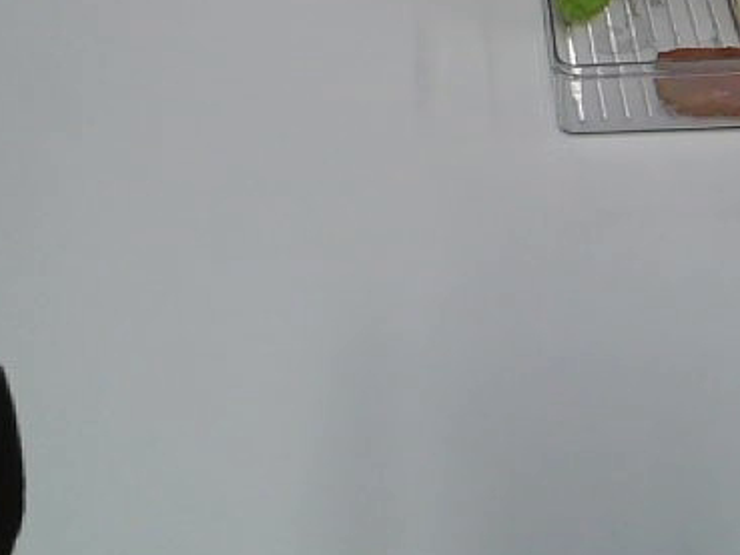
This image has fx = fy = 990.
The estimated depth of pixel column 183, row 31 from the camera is five hundred twenty-eight millimetres.
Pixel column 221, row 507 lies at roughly three hundred seventy-seven millimetres from the camera.
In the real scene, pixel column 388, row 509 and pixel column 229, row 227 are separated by one hundred fifty millimetres, point to point.
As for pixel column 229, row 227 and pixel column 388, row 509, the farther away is pixel column 229, row 227.
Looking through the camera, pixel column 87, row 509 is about three hundred eighty-one millimetres away.
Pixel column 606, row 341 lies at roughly four hundred one millimetres from the camera.
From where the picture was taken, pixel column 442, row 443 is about three hundred eighty-three millimetres away.
